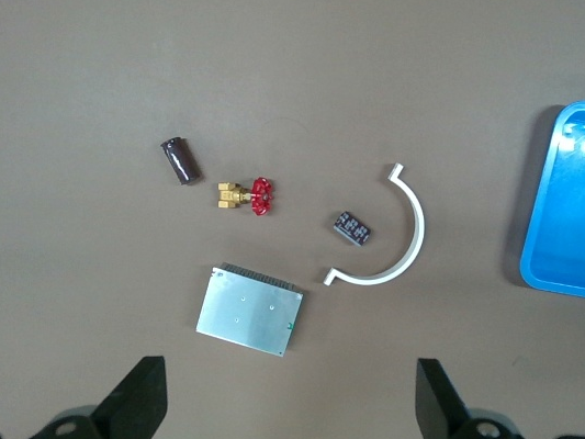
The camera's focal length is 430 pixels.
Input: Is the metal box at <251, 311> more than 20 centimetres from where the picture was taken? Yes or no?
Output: Yes.
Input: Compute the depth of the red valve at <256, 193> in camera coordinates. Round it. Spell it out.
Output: Fifty-seven centimetres.
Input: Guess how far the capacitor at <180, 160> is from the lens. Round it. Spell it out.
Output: Fifty-nine centimetres.
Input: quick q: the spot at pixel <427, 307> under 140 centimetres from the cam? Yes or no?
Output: Yes.
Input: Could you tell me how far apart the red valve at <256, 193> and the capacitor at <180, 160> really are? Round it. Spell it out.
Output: Eleven centimetres.
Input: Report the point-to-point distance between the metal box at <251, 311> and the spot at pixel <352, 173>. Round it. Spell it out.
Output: Twenty-four centimetres.
